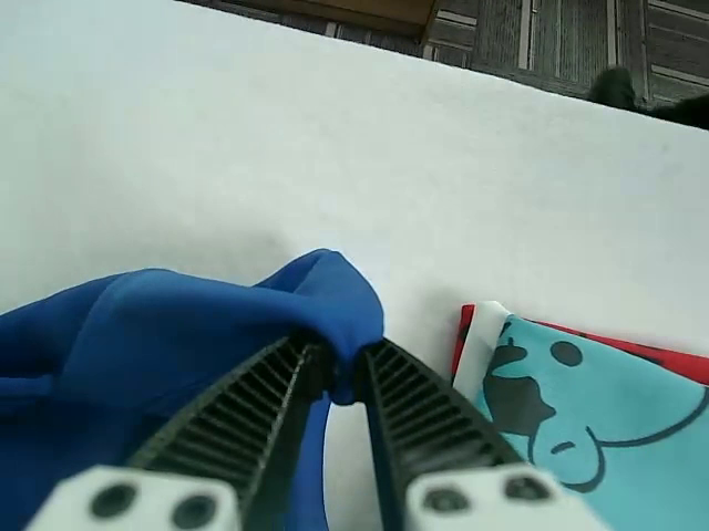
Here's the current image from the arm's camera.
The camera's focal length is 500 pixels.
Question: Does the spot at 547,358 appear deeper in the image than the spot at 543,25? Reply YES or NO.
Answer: NO

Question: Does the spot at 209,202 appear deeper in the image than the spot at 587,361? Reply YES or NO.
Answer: YES

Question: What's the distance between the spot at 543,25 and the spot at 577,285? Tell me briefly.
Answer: Straight line: 1202 mm.

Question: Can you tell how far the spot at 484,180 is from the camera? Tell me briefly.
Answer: Close to 266 mm.

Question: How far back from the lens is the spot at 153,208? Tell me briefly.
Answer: Somewhere near 239 mm.

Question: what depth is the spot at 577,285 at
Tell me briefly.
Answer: 253 mm, roughly.

